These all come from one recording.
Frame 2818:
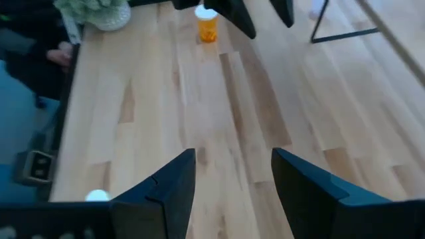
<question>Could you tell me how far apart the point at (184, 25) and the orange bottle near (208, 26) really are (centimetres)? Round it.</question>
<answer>Around 9 cm.</answer>
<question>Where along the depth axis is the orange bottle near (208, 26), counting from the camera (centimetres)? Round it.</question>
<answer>Around 45 cm.</answer>
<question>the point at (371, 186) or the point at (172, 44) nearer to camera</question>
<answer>The point at (371, 186).</answer>
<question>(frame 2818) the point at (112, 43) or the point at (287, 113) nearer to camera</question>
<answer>The point at (287, 113).</answer>
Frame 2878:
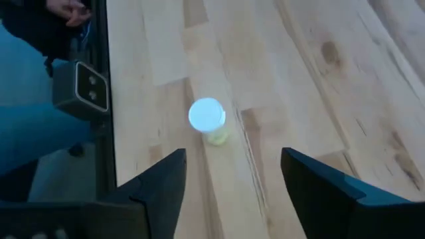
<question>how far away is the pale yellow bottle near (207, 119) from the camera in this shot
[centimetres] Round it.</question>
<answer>Around 16 cm.</answer>
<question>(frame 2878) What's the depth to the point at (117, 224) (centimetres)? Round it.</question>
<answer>Around 5 cm.</answer>
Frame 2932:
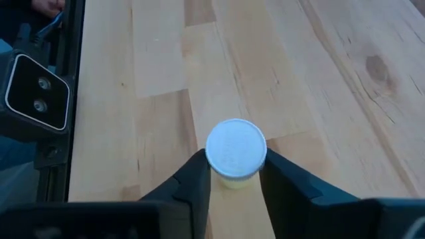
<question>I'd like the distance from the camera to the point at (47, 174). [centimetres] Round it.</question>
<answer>Around 15 cm.</answer>
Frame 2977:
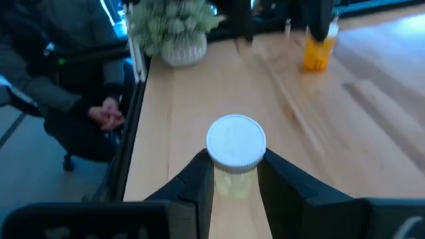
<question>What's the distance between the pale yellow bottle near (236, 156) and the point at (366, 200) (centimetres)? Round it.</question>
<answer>Around 5 cm.</answer>
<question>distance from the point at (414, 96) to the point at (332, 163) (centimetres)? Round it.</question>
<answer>Around 17 cm.</answer>
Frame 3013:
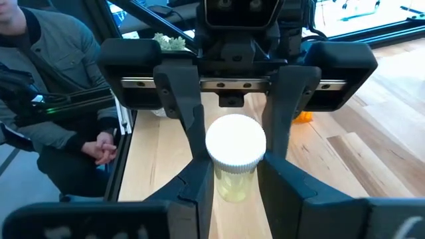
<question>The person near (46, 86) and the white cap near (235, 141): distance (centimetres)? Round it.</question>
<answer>Around 96 cm.</answer>
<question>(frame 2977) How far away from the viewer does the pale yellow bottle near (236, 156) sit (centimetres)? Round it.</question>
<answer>Around 9 cm.</answer>
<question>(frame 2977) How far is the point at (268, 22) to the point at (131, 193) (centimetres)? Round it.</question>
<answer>Around 44 cm.</answer>
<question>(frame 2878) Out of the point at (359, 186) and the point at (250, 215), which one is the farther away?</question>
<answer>The point at (250, 215).</answer>
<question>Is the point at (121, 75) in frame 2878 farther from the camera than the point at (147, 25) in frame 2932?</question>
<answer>Yep.</answer>
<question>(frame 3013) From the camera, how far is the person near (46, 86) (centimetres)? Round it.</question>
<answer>Around 79 cm.</answer>
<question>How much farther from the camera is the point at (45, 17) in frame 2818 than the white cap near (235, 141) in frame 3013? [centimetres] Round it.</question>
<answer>46 cm.</answer>
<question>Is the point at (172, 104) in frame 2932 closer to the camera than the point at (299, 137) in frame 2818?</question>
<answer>Yep.</answer>
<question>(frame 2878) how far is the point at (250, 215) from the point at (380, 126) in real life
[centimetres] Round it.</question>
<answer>Around 15 cm.</answer>
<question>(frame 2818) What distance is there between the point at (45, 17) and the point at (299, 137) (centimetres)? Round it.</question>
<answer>Around 68 cm.</answer>
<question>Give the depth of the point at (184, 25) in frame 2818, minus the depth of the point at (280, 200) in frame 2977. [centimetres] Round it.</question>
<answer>44 cm.</answer>
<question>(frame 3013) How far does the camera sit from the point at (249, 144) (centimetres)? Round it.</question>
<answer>Around 9 cm.</answer>
